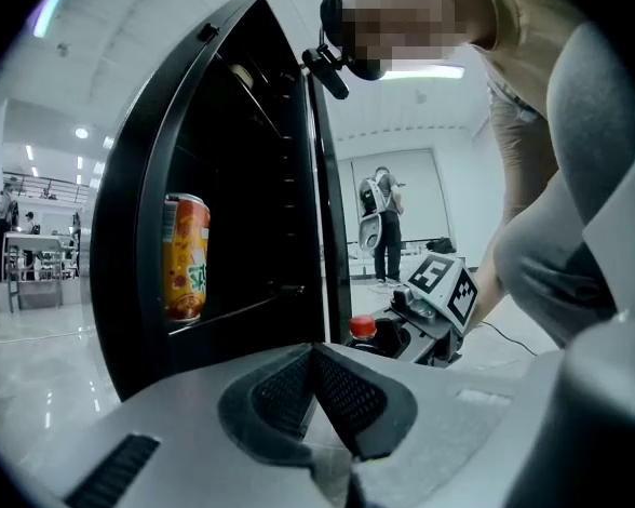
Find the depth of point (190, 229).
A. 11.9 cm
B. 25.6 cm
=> A
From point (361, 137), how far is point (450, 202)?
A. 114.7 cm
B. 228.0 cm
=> B
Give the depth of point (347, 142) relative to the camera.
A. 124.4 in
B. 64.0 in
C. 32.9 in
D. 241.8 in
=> A
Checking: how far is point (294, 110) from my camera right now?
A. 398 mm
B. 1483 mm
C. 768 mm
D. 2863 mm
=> A
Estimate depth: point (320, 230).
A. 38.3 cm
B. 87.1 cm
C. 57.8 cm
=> A
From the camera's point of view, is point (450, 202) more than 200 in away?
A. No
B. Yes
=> A
